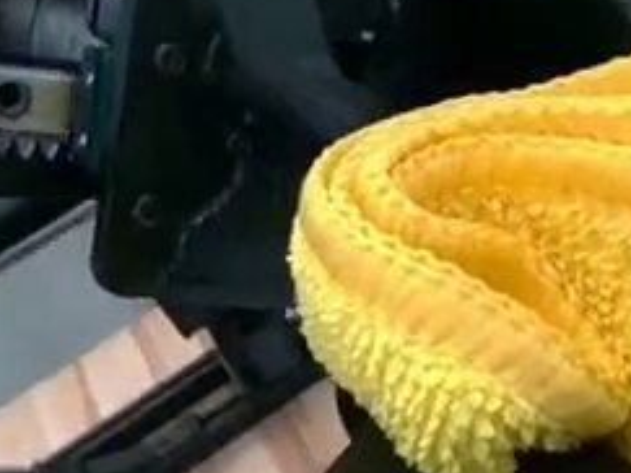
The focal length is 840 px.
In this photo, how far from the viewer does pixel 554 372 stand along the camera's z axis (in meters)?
0.074

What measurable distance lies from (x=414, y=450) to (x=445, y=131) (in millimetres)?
40

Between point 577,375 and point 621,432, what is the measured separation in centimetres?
1.0

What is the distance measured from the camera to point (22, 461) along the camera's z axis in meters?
0.595

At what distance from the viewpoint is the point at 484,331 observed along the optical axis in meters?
0.076

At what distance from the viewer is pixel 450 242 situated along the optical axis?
8.6cm

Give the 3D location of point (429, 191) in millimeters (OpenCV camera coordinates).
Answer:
(13, -5, 95)

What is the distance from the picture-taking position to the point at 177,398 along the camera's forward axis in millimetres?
578

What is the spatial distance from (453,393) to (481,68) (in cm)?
13.3

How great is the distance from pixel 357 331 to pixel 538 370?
19mm

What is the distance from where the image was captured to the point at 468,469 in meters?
0.072

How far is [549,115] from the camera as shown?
0.329 ft

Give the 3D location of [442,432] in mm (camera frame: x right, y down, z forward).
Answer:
(11, 17, 72)

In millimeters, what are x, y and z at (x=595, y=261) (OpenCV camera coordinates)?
(31, 3, 92)

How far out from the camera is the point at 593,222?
9.3 cm

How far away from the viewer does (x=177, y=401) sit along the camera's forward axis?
1.891 ft
